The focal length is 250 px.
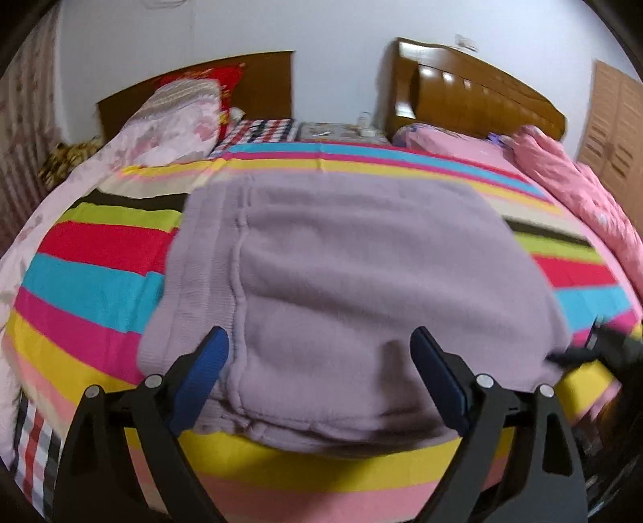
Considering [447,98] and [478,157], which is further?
[447,98]

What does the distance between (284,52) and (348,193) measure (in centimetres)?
149.9

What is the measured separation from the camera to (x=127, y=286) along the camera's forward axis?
0.614 ft

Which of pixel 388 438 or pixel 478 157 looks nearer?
pixel 388 438

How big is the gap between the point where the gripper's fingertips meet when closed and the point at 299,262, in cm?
3.8

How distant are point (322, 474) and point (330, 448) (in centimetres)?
2.8

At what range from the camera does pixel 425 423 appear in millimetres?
88

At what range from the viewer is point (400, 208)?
6.95 inches

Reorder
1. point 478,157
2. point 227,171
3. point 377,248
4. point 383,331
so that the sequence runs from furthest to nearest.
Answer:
point 478,157 → point 227,171 → point 377,248 → point 383,331

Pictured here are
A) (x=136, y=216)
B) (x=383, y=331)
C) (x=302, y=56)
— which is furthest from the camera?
(x=302, y=56)

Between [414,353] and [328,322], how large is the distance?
0.044 meters

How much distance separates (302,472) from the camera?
99mm

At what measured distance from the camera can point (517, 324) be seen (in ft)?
0.388

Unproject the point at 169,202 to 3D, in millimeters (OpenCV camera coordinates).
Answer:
(-206, -84, 288)

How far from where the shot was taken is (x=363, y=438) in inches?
3.47

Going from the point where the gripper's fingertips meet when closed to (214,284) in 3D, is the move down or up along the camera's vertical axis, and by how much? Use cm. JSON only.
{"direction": "up", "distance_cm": 2.4}

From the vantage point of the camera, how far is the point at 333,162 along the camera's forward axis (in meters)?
0.401

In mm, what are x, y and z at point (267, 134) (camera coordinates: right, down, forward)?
(-270, -667, 1132)

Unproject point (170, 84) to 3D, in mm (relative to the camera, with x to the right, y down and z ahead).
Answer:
(-818, -989, 907)

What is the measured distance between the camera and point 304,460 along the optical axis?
0.343ft

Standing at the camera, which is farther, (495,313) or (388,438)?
(495,313)

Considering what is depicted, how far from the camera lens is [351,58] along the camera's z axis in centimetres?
112.1

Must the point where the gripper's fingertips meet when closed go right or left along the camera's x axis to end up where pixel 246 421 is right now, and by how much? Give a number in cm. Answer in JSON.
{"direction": "left", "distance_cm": 3.5}

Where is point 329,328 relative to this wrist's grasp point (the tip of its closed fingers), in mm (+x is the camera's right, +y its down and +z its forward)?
(5, -4, -14)

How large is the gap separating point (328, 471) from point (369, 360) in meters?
0.071

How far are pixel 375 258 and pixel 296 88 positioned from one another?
156.1 centimetres

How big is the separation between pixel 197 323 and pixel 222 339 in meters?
0.024
